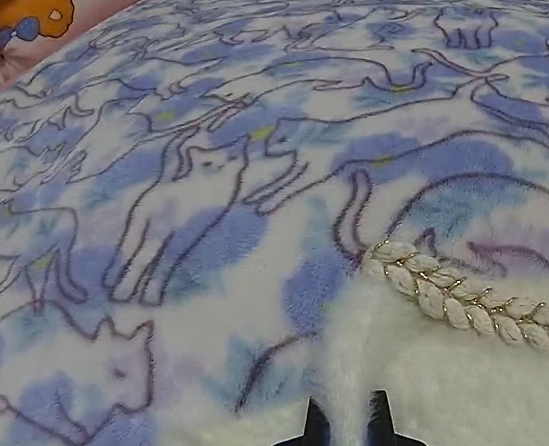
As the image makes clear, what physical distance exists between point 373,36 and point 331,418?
29.9 cm

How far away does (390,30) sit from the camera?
1.048 feet

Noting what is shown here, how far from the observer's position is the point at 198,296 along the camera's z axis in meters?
0.158

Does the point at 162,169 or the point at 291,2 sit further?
the point at 291,2

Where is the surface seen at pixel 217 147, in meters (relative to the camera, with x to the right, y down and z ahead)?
(-0.031, -0.042, 0.230)

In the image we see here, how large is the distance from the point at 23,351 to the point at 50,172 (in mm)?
146

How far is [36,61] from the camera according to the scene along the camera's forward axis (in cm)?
61.0

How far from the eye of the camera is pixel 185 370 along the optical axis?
136mm

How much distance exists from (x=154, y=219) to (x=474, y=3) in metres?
0.372

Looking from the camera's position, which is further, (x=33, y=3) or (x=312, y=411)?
(x=33, y=3)

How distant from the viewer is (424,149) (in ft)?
0.629

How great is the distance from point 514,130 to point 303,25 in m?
0.236

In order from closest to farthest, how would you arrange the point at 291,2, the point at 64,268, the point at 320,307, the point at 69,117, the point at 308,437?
the point at 308,437, the point at 320,307, the point at 64,268, the point at 69,117, the point at 291,2

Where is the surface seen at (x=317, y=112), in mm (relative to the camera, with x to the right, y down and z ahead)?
(23, -63, 235)

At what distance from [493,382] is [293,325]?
68 millimetres

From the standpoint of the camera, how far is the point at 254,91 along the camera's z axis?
27.2 centimetres

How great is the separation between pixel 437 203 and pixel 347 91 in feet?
0.370

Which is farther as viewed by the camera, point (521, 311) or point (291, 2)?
point (291, 2)

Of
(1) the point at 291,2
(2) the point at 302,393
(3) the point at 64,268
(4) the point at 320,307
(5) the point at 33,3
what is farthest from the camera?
(5) the point at 33,3

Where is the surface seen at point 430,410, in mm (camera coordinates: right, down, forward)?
(45, 53, 109)

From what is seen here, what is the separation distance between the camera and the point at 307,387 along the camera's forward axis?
0.121 meters

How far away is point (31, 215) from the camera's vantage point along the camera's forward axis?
238 mm

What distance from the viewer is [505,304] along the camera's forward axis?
0.126 metres
